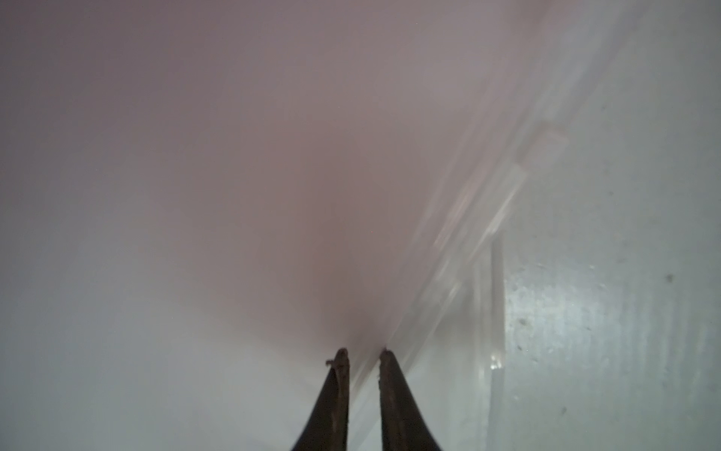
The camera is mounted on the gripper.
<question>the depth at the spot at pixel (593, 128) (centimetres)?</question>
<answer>7.1 centimetres</answer>
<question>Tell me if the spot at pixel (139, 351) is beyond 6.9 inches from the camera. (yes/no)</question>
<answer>no</answer>
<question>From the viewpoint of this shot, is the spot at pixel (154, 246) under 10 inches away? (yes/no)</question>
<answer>yes</answer>
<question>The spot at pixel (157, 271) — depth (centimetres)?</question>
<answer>10.8 centimetres</answer>
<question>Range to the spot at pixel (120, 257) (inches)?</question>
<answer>4.3 inches</answer>
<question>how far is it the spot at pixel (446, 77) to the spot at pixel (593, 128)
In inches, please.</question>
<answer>1.7 inches</answer>
